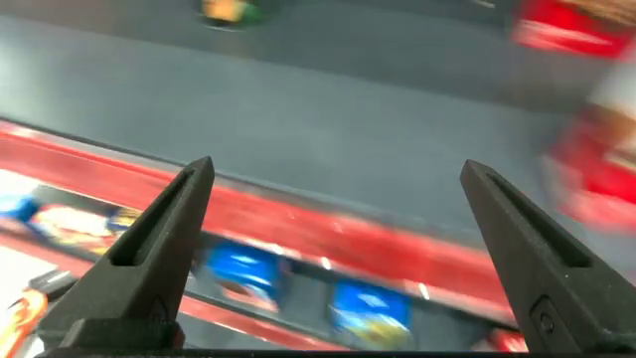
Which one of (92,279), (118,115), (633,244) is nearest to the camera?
(92,279)

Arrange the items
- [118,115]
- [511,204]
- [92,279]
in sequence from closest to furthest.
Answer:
[92,279] → [511,204] → [118,115]

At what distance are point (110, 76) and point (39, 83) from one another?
0.062 m

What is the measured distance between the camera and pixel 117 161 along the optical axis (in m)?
0.252

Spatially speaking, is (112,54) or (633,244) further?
(112,54)

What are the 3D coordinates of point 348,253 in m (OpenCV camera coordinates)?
(0.023, 0.053, 0.227)

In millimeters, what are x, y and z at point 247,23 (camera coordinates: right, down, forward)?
(-81, -183, 384)

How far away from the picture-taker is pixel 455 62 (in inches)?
13.41

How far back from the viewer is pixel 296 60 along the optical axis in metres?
0.338

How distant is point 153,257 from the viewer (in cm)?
7.7

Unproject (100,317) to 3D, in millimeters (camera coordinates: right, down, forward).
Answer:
(-41, 27, 62)

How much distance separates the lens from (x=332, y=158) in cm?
25.7

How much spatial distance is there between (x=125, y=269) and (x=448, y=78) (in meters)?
0.329

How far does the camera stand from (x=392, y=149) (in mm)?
264

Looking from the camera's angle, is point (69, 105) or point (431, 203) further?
point (69, 105)

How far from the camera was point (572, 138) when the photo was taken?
0.274 metres

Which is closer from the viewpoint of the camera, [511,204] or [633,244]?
[511,204]

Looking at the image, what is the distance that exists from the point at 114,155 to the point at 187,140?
0.183ft

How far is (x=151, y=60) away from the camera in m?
0.331

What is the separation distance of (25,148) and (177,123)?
0.393 ft

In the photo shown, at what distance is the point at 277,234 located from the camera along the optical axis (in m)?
0.234

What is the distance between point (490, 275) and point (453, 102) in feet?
0.536

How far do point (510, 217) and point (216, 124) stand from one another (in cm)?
23.9
